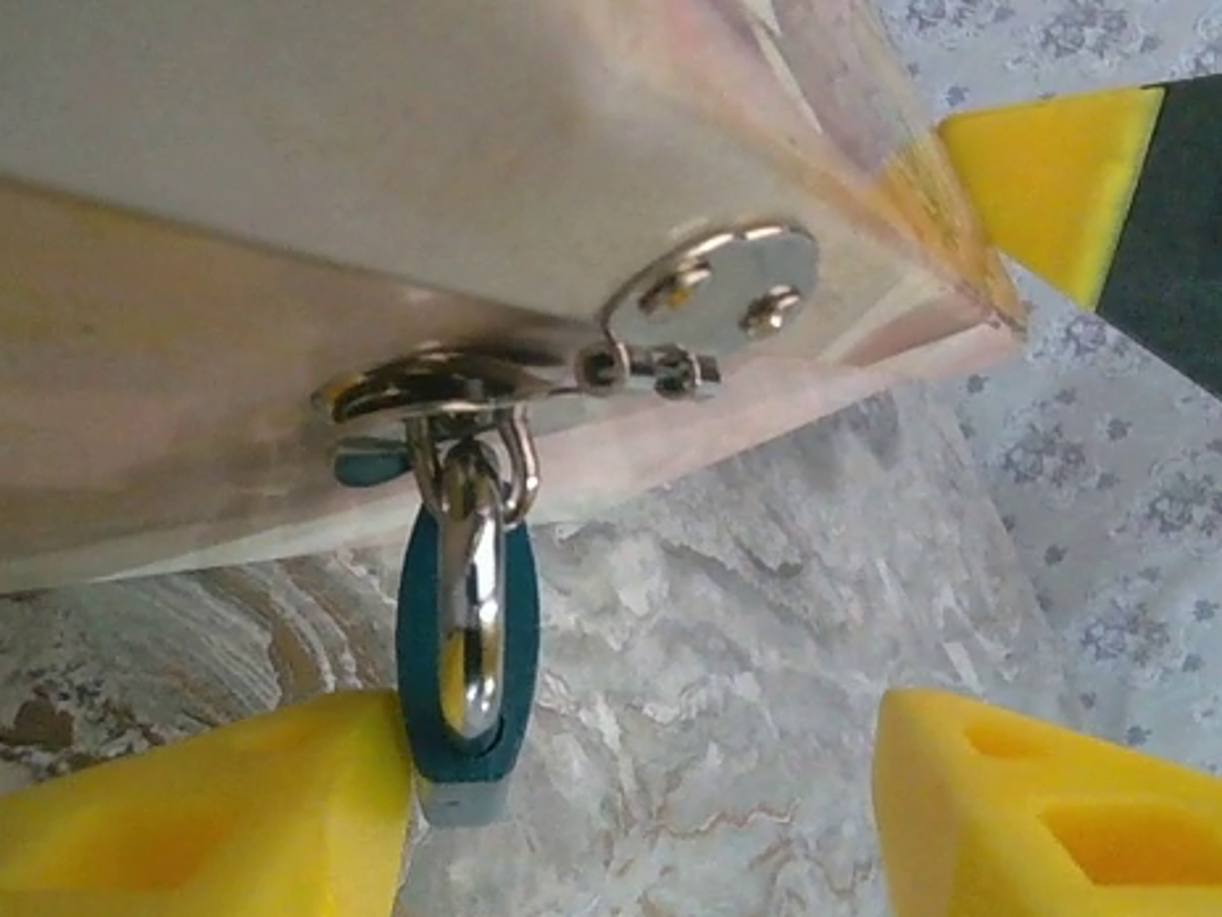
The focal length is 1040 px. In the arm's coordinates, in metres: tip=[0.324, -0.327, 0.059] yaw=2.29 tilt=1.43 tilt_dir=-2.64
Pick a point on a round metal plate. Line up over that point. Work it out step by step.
Round metal plate: at (722, 275)
Spot straight below the gripper: (496, 794)
Gap right in the image ≈ -0.033 m (measured in the arm's xy plane; from this camera angle, the point appears right of the landing spot)
Gap up in the image ≈ 0.013 m
Image right, in the arm's axes = (cos(yaw), sin(yaw)) = (cos(2.29), sin(2.29)) = (-0.659, 0.752)
Image up, in the arm's axes = (-sin(yaw), cos(yaw)) = (-0.752, -0.659)
Move = gap right × image right + gap up × image up = -0.033 × (-0.659, 0.752) + 0.013 × (-0.752, -0.659) = (0.012, -0.033) m
Goal = tip + move = (0.324, -0.327) + (0.012, -0.033) = (0.336, -0.360) m
Distance to move = √(0.012² + (-0.033)²) = 0.035 m
Lined up already (within 0.02 m)? 0.035 ≥ 0.02, so no
